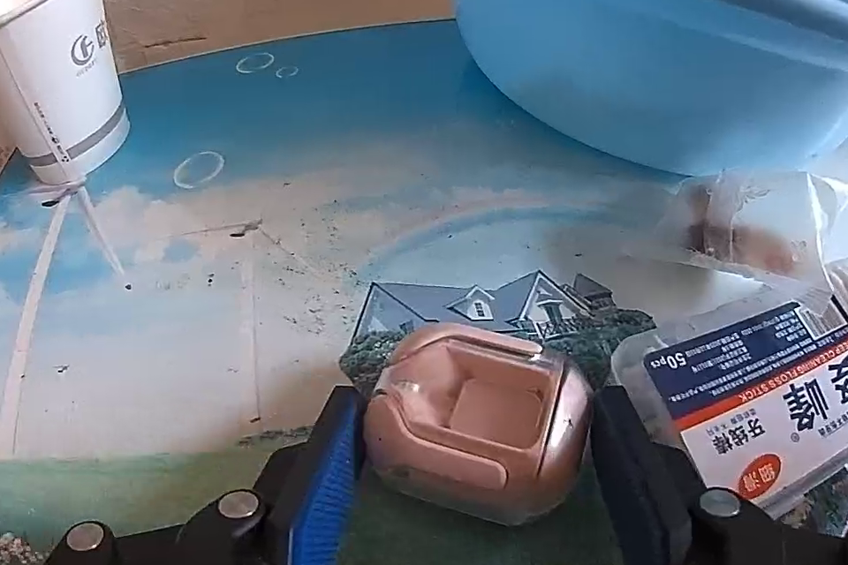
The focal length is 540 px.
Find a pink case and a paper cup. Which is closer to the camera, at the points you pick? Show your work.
Pink case: pixel (477, 434), depth ≈ 10.5 cm
Paper cup: pixel (49, 68), depth ≈ 14.7 cm
Compare the depths: 10.5 < 14.7
Closer to the camera: pink case
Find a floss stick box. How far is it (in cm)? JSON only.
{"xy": [773, 403], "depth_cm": 11.2}
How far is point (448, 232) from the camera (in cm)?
17.5
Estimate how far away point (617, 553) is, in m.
0.11
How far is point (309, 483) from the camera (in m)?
0.08
